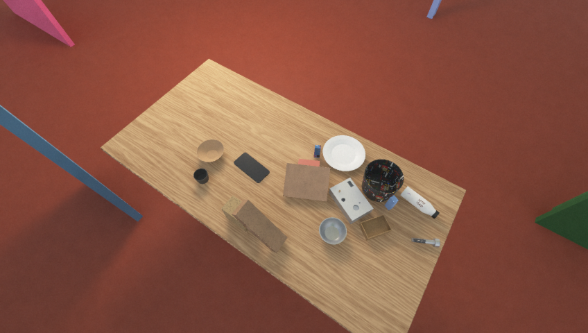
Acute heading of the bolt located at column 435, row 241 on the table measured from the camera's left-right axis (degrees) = 7
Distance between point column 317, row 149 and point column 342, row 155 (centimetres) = 12.6
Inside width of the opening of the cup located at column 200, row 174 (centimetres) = 5.2
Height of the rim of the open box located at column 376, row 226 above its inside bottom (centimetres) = 2.4
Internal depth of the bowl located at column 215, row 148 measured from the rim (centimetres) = 3.1
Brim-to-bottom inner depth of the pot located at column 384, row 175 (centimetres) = 9.7
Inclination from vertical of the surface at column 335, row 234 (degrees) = 88
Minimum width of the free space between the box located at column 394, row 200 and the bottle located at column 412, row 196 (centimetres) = 5.2
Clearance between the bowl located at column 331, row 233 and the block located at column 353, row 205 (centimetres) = 2.9
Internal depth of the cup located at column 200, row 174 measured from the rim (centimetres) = 3.6
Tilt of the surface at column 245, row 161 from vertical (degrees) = 90
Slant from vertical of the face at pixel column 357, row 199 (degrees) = 89
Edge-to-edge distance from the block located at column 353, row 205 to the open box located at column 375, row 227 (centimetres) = 1.7
